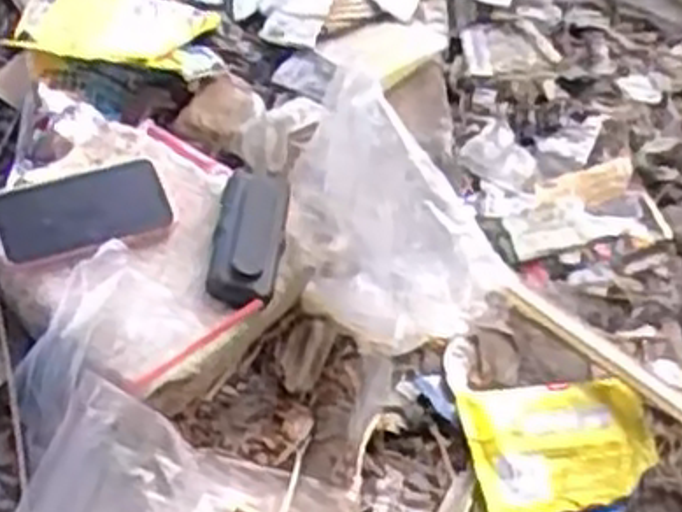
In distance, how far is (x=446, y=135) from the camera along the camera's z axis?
1.053 metres

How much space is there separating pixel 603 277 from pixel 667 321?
61 mm

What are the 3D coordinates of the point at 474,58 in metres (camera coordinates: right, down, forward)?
(0.123, -0.182, 1.100)

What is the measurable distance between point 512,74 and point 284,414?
387 millimetres

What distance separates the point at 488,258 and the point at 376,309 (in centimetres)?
12.1

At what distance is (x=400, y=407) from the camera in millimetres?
923

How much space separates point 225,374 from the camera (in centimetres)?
90.9

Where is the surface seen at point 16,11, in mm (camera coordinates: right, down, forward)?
(-293, -222, 1047)

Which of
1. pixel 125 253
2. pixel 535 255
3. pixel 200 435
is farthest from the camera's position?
pixel 535 255

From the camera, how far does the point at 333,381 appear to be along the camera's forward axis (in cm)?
92.3

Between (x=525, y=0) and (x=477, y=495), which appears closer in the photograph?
(x=477, y=495)

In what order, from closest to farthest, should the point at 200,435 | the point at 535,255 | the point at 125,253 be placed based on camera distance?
1. the point at 125,253
2. the point at 200,435
3. the point at 535,255

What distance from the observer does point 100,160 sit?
89.7 cm

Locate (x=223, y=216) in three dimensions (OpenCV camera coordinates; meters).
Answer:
(-0.088, -0.030, 0.878)

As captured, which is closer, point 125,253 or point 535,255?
point 125,253

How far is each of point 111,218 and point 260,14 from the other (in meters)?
0.311

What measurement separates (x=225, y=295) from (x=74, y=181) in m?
0.145

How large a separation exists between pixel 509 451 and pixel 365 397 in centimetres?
12.2

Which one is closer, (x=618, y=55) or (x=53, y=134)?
(x=53, y=134)

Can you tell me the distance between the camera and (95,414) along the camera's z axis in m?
0.807

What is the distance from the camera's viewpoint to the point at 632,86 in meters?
1.115

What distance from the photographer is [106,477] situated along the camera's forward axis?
2.640ft

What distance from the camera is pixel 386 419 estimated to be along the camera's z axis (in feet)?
3.011
